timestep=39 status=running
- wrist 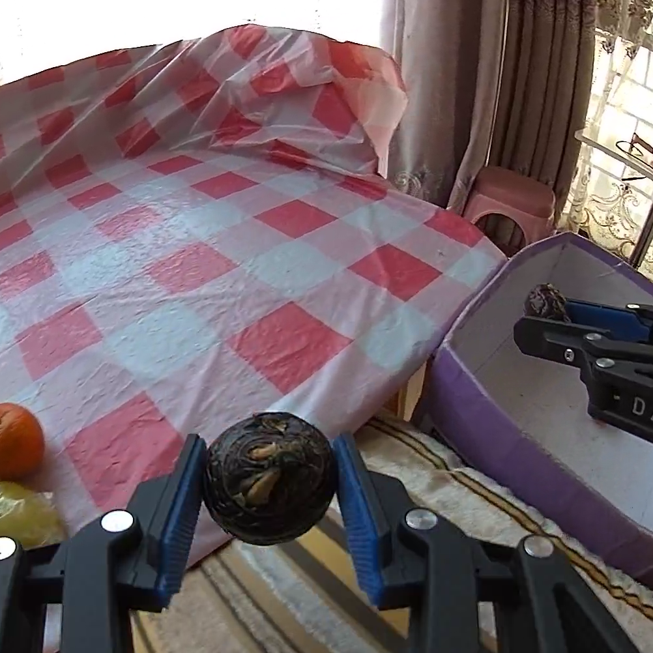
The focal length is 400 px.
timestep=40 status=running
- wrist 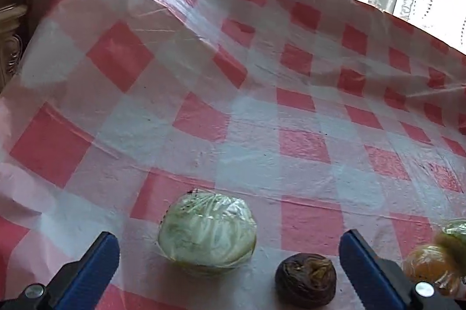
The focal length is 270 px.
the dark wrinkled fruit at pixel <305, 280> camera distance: 0.15 metres
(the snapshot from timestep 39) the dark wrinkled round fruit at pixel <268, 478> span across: 0.04 metres
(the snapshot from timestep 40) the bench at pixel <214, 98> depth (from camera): 0.32 metres
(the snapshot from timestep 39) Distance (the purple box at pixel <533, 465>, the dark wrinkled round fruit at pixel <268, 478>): 0.16 metres
